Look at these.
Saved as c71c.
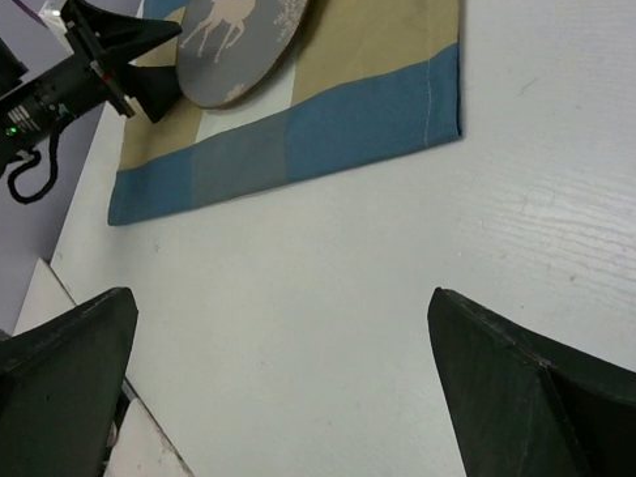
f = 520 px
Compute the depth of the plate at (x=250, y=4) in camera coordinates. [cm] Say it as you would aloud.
fifty centimetres

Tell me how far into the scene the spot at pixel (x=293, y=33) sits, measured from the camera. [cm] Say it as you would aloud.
forty-three centimetres

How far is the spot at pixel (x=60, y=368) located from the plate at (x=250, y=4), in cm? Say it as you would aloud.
forty-seven centimetres

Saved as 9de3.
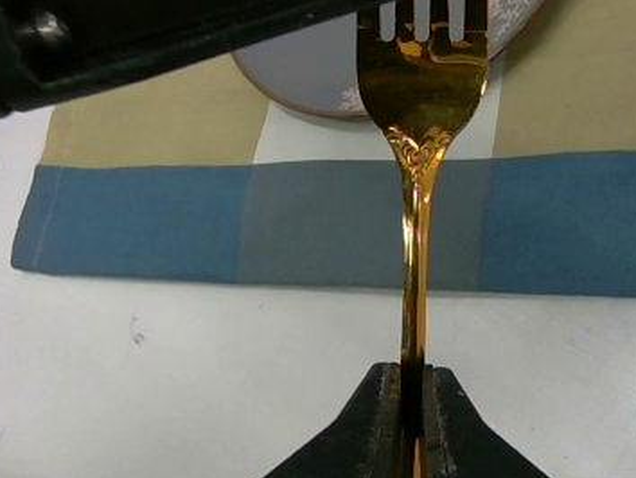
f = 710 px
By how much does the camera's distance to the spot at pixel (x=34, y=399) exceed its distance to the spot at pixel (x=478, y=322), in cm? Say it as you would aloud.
thirteen centimetres

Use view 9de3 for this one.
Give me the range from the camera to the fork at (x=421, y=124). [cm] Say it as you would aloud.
fourteen centimetres

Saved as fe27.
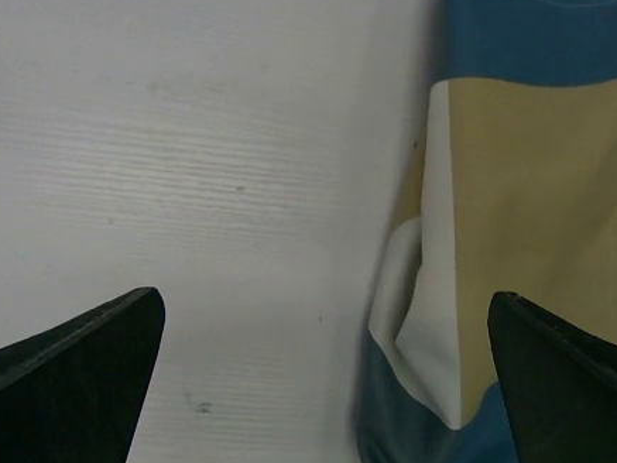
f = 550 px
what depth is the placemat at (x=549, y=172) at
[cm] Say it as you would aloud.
thirty-one centimetres

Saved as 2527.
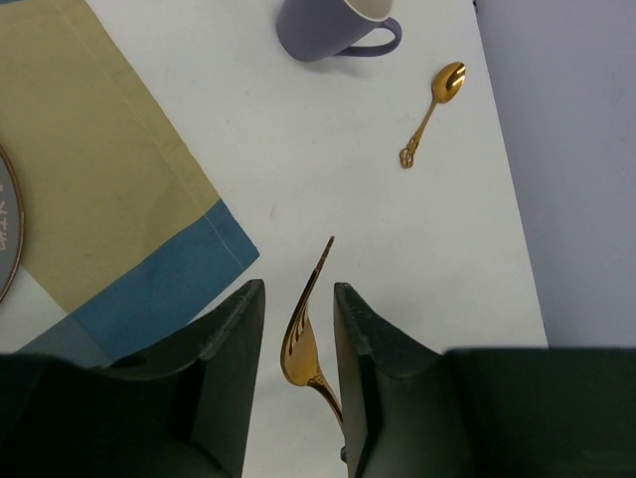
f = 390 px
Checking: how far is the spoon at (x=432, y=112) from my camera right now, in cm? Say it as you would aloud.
fifty-five centimetres

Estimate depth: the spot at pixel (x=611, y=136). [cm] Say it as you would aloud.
fifty-nine centimetres

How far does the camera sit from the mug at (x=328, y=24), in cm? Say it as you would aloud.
thirty-five centimetres

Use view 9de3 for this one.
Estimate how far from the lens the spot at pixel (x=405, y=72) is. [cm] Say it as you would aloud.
fourteen centimetres

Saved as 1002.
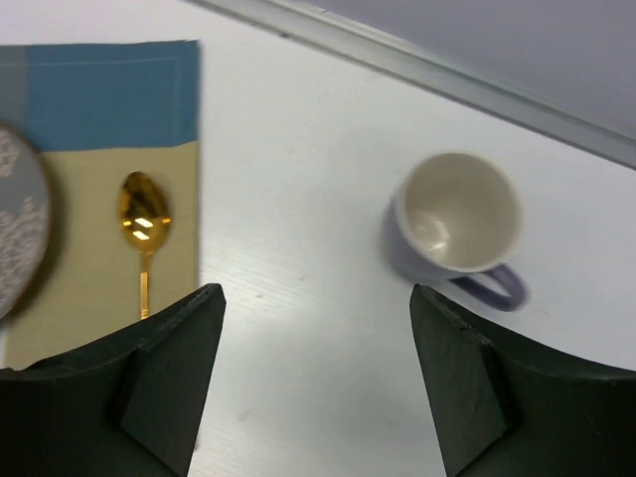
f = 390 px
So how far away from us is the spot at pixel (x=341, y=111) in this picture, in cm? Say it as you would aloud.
thirty-seven centimetres

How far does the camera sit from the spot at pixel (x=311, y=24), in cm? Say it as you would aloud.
thirty-nine centimetres

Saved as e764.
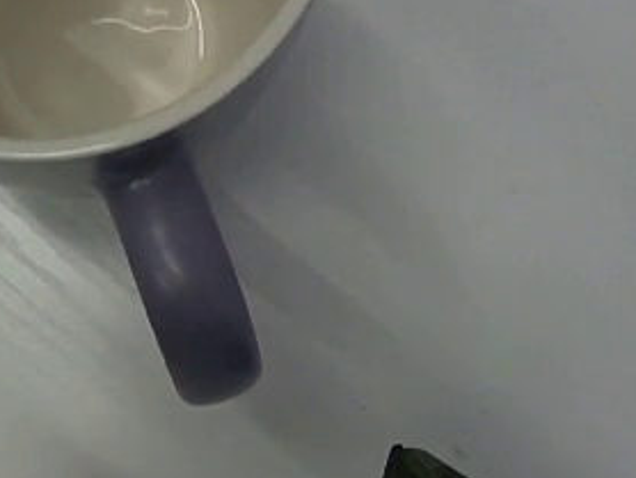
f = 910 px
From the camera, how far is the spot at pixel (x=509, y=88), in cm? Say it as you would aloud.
twenty-two centimetres

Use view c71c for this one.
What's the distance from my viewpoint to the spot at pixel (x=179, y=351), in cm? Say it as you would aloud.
forty-eight centimetres

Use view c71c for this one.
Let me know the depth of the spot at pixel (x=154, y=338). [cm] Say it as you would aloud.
fifty-one centimetres

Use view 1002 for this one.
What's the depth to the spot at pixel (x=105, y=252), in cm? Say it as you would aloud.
thirty-three centimetres

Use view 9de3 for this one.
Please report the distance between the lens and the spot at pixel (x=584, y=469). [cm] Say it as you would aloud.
twenty-eight centimetres

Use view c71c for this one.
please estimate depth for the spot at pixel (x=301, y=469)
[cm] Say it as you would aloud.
thirty-five centimetres

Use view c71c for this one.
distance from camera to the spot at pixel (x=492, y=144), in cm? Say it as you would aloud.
thirty-one centimetres

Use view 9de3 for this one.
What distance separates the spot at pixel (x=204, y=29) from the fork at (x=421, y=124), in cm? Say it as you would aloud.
five centimetres

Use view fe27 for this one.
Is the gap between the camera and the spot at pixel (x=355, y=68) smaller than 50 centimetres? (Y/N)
Y

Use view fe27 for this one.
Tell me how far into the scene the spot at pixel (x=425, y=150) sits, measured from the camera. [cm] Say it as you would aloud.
thirty-two centimetres

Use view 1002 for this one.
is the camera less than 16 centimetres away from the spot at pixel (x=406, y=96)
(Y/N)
N

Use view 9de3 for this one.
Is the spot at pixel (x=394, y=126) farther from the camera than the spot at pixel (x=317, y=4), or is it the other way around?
the spot at pixel (x=394, y=126)

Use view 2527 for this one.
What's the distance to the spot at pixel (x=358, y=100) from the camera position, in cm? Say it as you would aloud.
forty-six centimetres

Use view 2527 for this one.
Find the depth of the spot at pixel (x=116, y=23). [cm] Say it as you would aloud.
thirty-one centimetres

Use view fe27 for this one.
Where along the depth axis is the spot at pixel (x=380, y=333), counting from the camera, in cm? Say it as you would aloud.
thirty-three centimetres

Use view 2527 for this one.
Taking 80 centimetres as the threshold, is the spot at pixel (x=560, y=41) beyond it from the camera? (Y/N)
N

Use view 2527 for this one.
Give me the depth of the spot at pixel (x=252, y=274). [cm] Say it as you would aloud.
thirty-five centimetres

